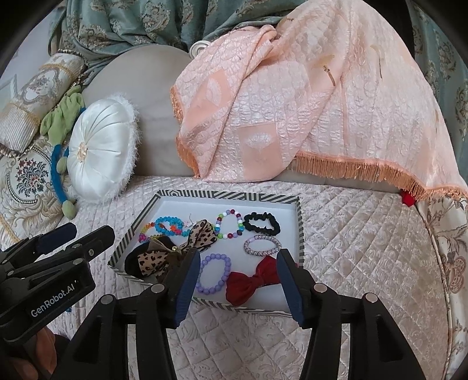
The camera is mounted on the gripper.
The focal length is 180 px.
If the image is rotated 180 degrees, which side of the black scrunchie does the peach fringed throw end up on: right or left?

left

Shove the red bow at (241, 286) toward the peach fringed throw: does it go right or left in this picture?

right

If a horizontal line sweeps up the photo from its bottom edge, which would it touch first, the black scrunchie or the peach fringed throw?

the black scrunchie

